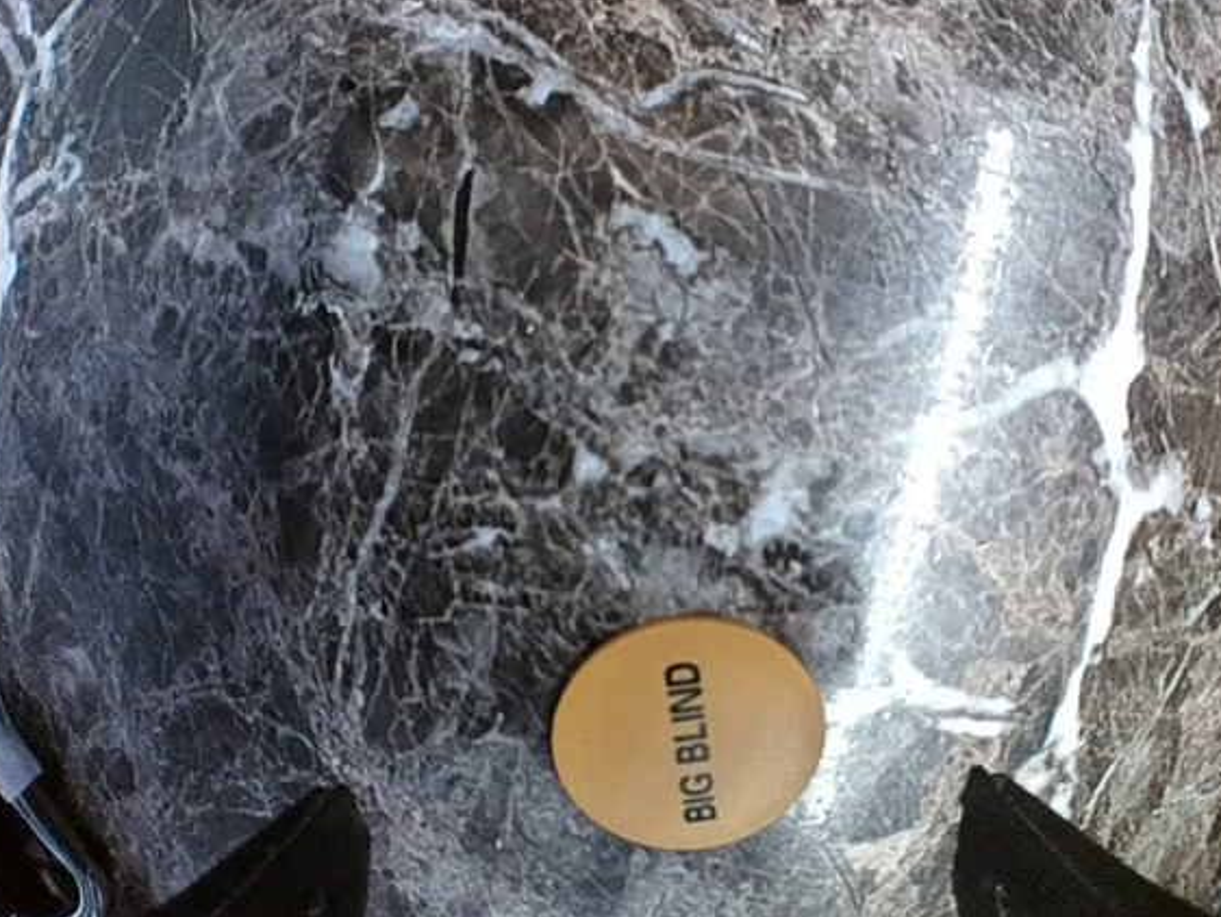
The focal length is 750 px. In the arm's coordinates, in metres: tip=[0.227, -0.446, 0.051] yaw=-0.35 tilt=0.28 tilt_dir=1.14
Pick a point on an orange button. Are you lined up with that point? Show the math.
Orange button: at (689, 726)
Spot straight below the gripper: (655, 722)
Error right in the picture ~ 0.006 m
Error up in the picture ~ -0.001 m
Picture right, in the arm's axes = (cos(yaw), sin(yaw)) = (cos(-0.35), sin(-0.35)) = (0.939, -0.343)
Picture up, in the arm's axes = (-sin(yaw), cos(yaw)) = (0.343, 0.939)
Move = error right * picture right + error up * picture up = 0.006 * (0.939, -0.343) + (-0.001) * (0.343, 0.939) = (0.005, -0.003) m
Target = tip + move = (0.227, -0.446) + (0.005, -0.003) = (0.232, -0.449) m
Distance to move = sqrt(0.005**2 + (-0.003)**2) = 0.006 m
Lined up (within 0.02 m)? 0.006 < 0.02, so yes
